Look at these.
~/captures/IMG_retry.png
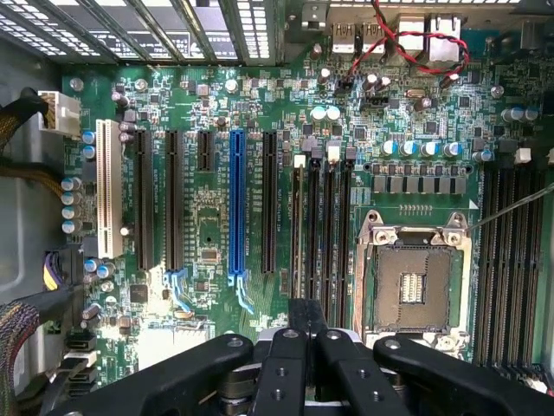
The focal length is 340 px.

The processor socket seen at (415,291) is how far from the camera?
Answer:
22.4 cm
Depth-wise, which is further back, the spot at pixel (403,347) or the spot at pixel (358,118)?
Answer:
the spot at pixel (358,118)
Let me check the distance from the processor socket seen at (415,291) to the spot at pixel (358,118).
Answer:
11.9 cm
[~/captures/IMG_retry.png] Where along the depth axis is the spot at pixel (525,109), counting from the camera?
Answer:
21.5 cm
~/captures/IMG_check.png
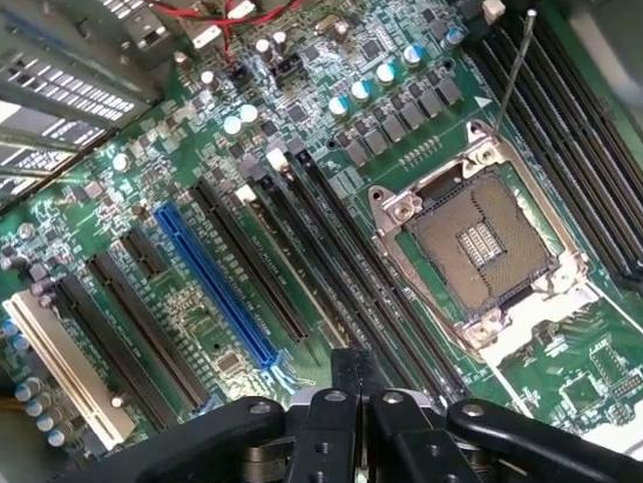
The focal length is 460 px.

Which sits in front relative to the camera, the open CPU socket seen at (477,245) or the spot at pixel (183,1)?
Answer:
the spot at pixel (183,1)
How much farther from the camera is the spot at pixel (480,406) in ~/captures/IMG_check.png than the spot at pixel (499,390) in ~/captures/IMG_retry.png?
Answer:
2.7 cm
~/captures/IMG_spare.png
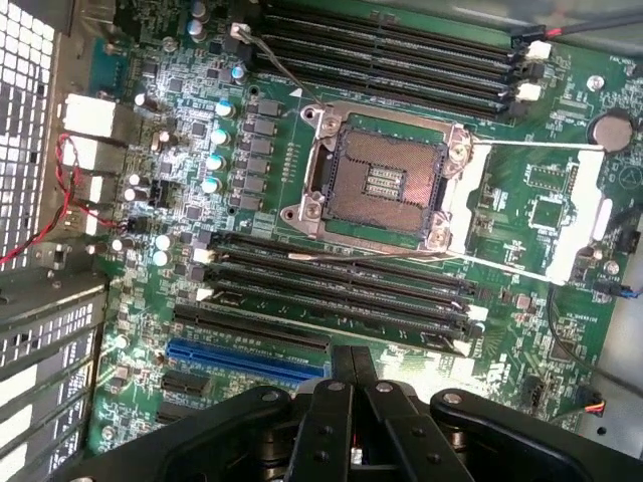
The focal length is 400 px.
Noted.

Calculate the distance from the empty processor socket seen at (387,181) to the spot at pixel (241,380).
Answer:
14.2 cm
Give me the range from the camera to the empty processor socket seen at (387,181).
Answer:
21.5 cm
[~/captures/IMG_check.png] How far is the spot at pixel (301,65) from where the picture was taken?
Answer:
21.1 cm
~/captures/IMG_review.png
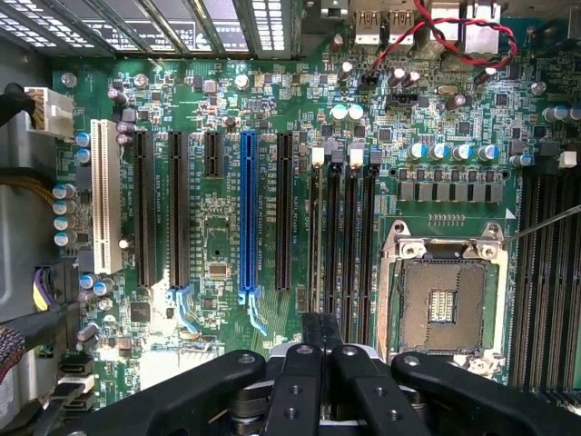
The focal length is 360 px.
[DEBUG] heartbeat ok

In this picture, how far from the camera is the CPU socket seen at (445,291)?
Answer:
21.2 cm
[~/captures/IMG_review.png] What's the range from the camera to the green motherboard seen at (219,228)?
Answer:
21.1 cm
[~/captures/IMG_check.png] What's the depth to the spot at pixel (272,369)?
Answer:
21.3 cm
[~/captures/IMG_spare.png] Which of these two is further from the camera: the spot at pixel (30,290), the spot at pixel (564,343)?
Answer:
the spot at pixel (564,343)
